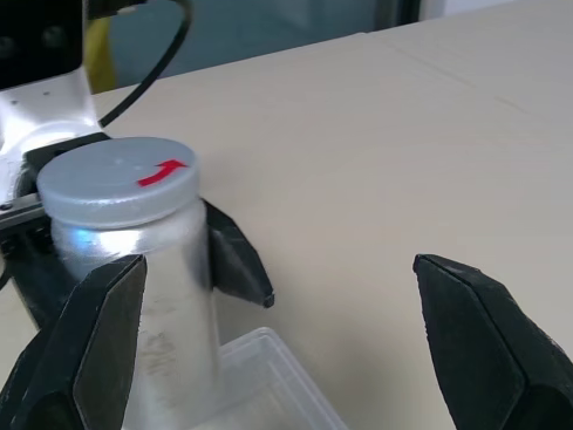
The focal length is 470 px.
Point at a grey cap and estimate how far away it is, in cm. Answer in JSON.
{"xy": [127, 181], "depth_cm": 13.6}
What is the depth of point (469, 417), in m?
0.093
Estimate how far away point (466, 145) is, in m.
0.430
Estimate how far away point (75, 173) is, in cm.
14.2
